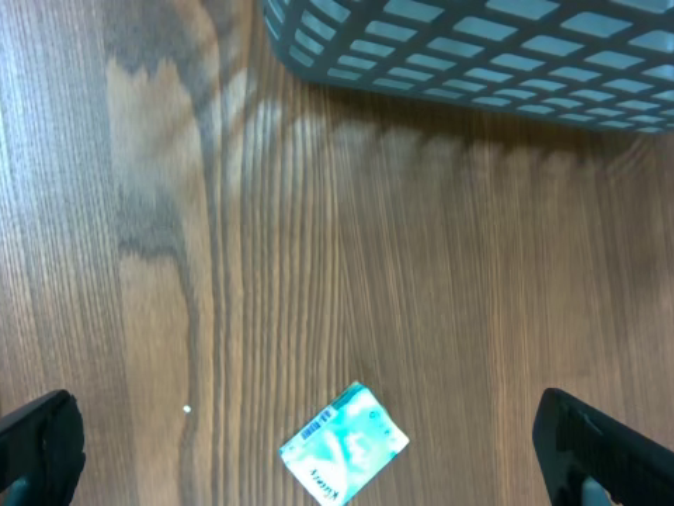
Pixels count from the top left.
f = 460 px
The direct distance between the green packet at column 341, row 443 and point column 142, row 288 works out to 16.8cm.
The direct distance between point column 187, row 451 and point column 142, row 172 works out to 18.9cm.
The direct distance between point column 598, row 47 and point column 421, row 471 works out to 30.2cm.
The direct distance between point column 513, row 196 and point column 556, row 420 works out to 32.1cm.
